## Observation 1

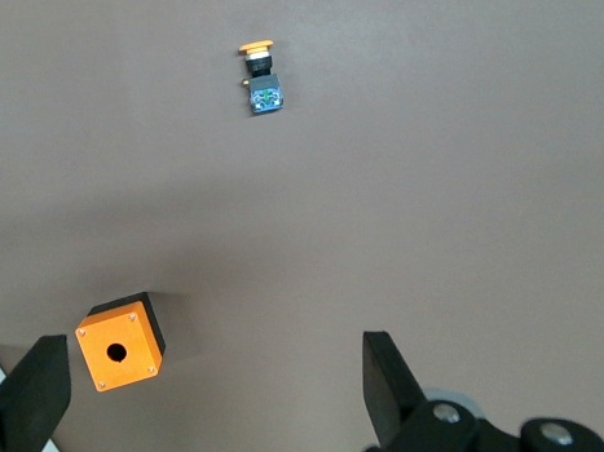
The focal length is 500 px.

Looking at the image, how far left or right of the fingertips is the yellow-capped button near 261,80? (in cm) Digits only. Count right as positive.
2.9
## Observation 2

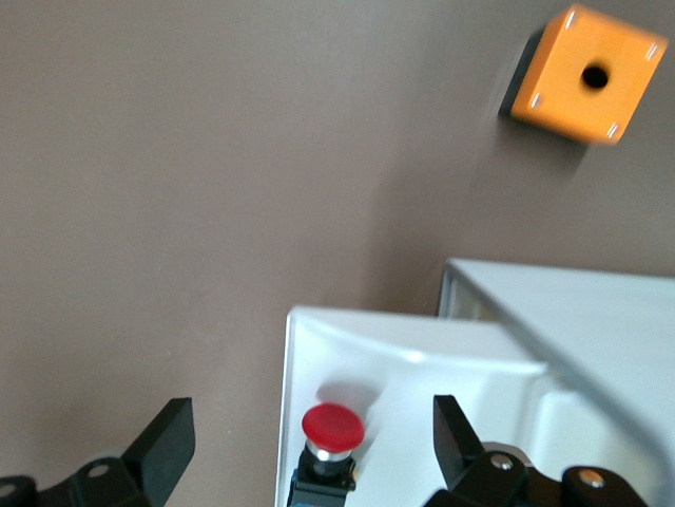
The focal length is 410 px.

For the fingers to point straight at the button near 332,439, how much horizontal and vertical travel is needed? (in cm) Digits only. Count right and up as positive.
0.7, -6.3
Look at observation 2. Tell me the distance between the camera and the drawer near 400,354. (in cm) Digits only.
22.2
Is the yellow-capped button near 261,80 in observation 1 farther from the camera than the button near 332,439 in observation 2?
Yes.
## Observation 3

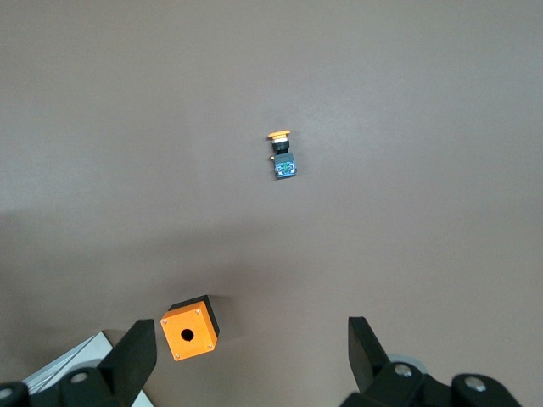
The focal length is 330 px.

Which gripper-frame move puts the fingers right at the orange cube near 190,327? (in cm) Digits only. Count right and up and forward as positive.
-12.4, -18.9, 36.4
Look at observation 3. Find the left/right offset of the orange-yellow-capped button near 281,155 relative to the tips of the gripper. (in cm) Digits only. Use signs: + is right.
2.8
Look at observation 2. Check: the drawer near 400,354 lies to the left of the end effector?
No.
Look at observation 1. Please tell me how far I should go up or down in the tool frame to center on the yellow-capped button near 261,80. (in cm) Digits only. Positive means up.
10.2
